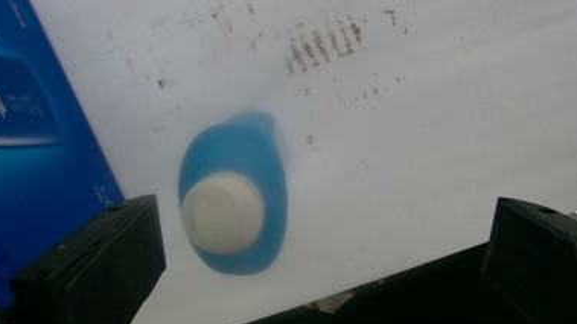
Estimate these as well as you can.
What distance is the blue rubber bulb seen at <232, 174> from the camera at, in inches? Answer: 5.1 inches
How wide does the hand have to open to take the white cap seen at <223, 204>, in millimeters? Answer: 32 millimeters
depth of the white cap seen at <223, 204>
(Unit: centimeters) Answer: 12.6 centimeters
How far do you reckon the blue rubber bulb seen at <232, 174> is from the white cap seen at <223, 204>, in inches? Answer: 0.5 inches
